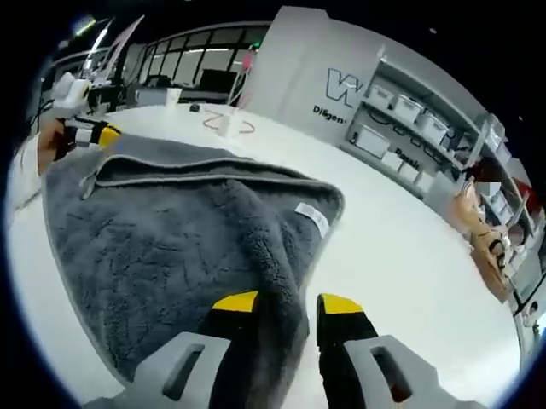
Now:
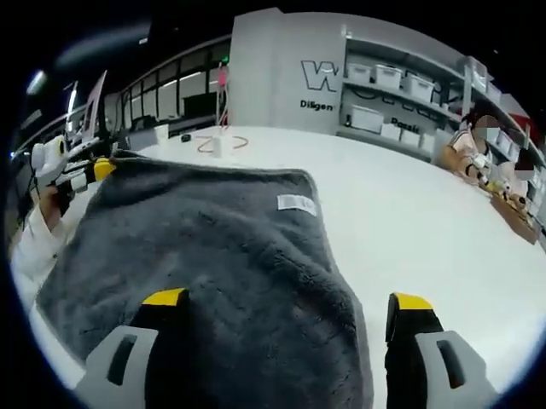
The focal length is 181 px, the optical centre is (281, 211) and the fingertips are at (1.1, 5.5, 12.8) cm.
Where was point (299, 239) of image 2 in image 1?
[291, 244]
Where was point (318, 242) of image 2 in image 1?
[307, 259]
